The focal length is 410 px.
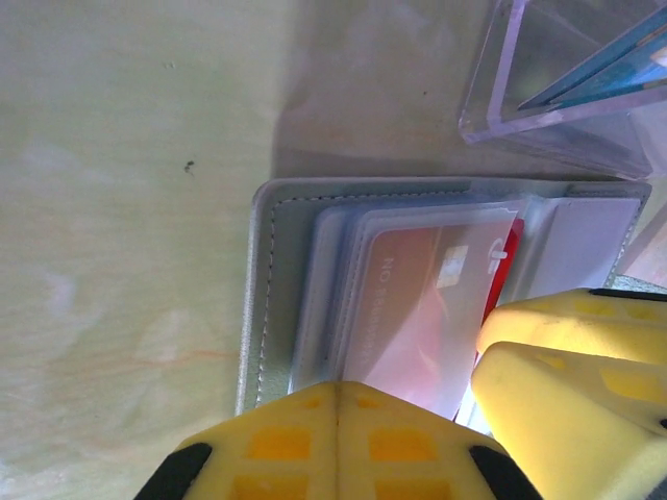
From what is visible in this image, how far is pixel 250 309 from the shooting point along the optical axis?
0.084 m

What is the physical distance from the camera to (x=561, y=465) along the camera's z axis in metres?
0.079

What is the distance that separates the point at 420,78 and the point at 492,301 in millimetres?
66

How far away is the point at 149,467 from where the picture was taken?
88 mm

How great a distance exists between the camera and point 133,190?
65mm

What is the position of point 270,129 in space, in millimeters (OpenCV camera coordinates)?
(-11, -21, 72)

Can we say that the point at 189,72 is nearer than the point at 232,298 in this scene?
Yes

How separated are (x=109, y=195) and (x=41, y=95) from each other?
1.6 cm

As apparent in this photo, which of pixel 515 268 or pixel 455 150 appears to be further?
pixel 515 268

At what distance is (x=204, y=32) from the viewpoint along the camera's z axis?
61mm

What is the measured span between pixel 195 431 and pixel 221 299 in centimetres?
3.4

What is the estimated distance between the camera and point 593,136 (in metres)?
0.129

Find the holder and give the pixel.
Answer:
[561,70]

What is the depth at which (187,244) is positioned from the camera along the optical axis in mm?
73

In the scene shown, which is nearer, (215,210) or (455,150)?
(215,210)

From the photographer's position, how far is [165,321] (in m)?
0.077

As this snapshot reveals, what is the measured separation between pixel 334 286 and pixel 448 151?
0.144ft

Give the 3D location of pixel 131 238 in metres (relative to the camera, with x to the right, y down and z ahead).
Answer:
(-0.033, -0.002, 0.067)
